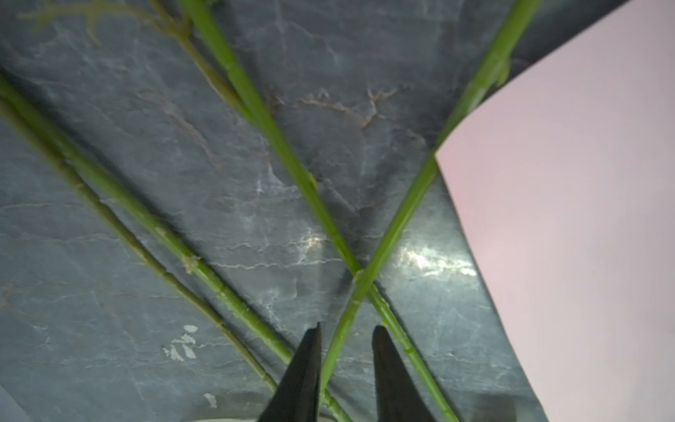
Operator: Suppose the image is cut in two down the middle and only the right piece is saved. Is the green stem at (519, 19) in the saved piece?
[1] no
[2] yes
Robot: 2
Operator: In a left-to-right mirrored copy of this picture, which half holds the part of the paper at (556, 163): left or right?
[1] left
[2] right
Robot: 1
Operator: Say the green stem at (519, 19) is blown leftward. Does it drift toward the middle or the edge of the image?
[1] the edge
[2] the middle
Robot: 2
